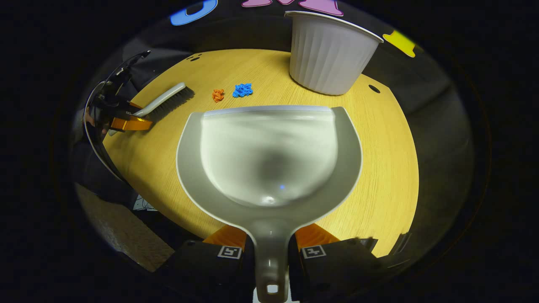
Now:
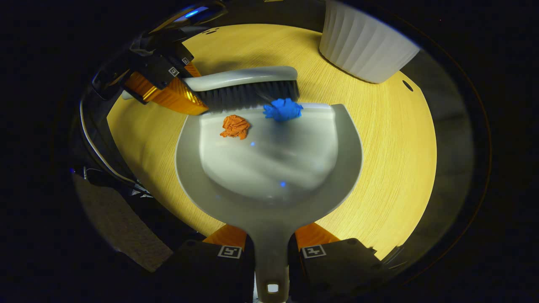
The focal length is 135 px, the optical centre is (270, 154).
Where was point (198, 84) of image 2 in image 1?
moved
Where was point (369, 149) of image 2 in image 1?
hidden
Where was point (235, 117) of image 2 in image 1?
hidden
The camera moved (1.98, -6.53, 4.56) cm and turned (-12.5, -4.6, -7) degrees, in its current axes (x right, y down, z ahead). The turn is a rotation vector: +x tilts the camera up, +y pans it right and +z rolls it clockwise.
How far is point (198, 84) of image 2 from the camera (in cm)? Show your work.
Match in image 1: it moved, so can't triangulate
Depth by eye ≈ 11.6 cm
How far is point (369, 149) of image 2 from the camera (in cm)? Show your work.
Match in image 1: hidden, so can't triangulate
Depth by eye ≈ 16.9 cm
